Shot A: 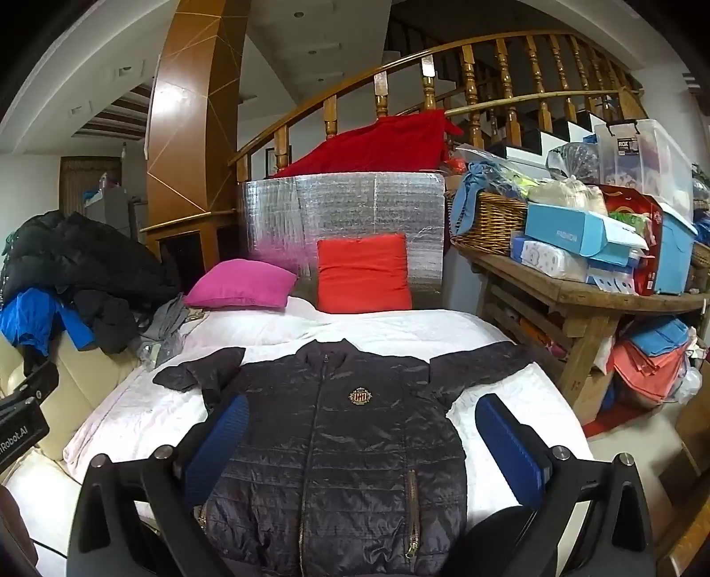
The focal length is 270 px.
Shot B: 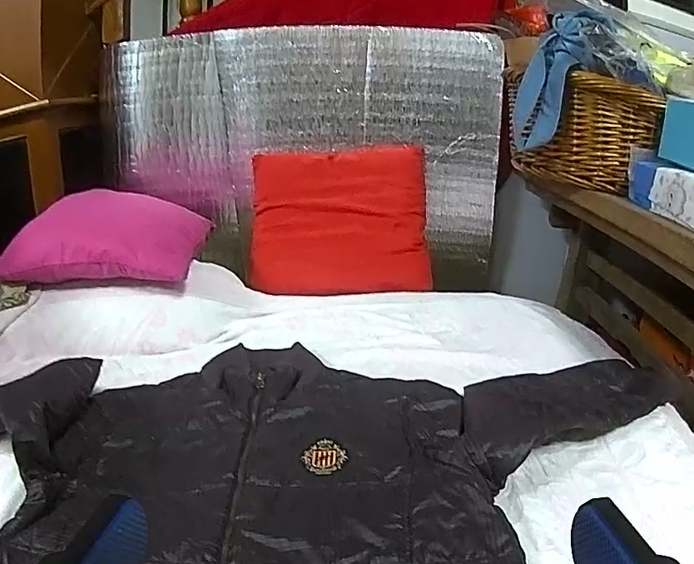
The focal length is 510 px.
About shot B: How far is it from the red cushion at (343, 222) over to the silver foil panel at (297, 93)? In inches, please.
13.4
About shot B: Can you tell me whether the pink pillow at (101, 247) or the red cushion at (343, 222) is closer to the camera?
pink pillow
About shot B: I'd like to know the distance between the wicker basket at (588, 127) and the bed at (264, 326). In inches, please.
25.9
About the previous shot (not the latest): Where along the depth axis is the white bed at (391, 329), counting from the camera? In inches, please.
35.4
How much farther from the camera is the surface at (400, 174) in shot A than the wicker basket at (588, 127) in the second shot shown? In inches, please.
12.3
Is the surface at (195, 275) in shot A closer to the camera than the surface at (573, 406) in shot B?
Nope.
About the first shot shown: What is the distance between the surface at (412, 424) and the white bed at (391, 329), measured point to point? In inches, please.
18.6
